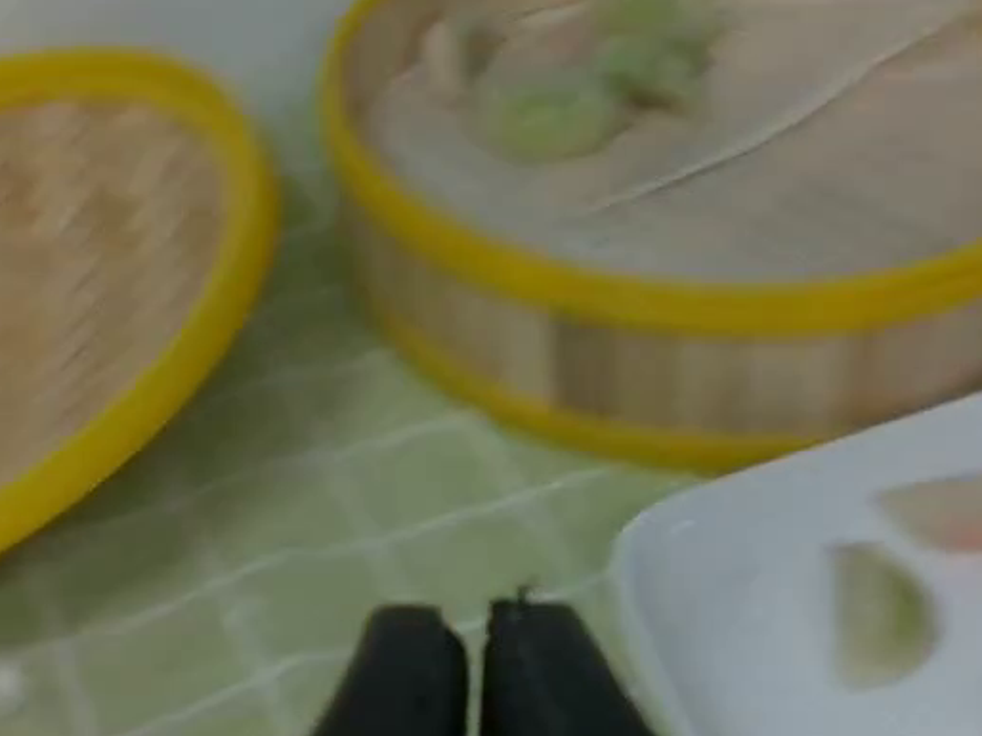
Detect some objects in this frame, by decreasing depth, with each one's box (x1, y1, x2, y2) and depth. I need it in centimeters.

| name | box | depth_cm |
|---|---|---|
| beige dumpling | [418, 15, 499, 105] | 63.6 |
| green dumpling | [474, 69, 629, 164] | 59.9 |
| green dumpling | [833, 543, 940, 690] | 45.4 |

